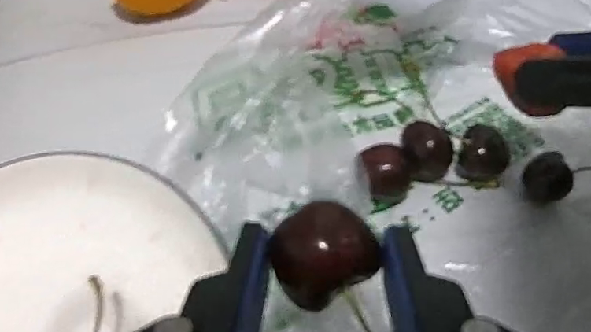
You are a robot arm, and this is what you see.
If this photo were flipped upside down, would the dark red cherry @ (324, 254) appear above the strawberry @ (509, 66)?
[A] yes [B] no
=> A
Using screen coordinates where y increases downward, is the dy needed to move a cursor from the strawberry @ (509, 66) to the dark red cherry @ (324, 254) negative or positive?
[A] positive [B] negative
=> A
